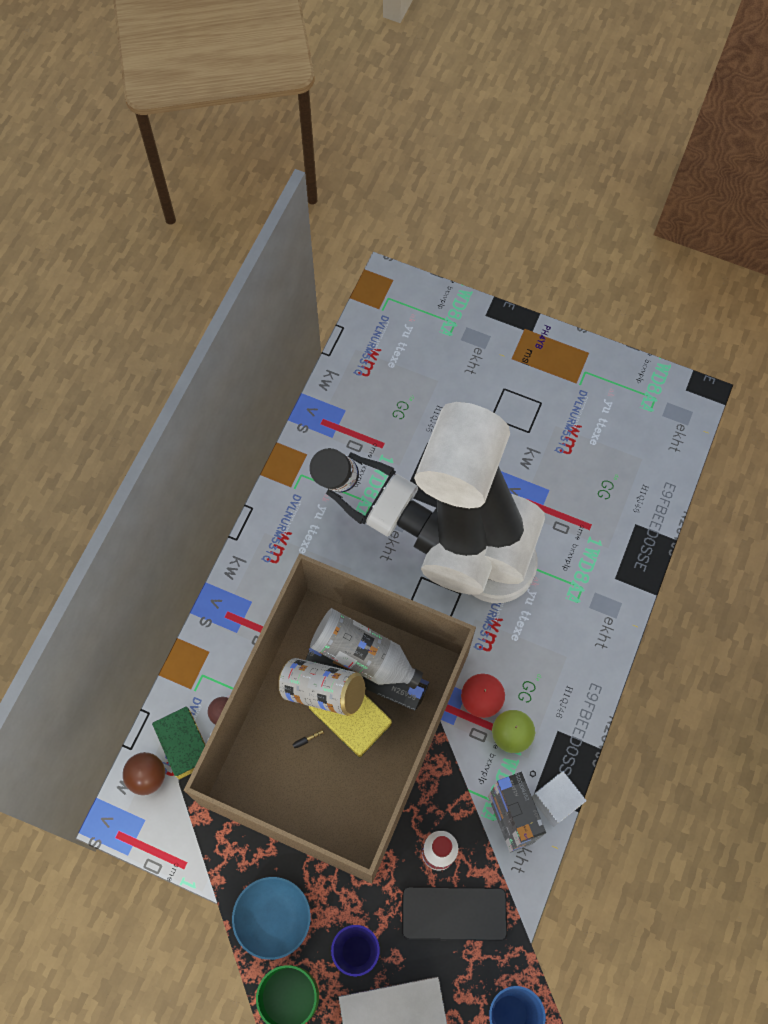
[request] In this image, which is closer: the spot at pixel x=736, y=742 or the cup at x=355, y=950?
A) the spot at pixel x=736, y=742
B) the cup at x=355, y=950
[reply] B
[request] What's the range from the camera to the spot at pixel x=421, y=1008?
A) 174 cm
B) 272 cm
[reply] A
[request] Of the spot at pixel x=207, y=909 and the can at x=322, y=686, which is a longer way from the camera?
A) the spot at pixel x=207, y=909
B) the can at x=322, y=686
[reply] A
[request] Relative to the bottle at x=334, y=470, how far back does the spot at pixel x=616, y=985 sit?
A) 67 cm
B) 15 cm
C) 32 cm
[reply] A
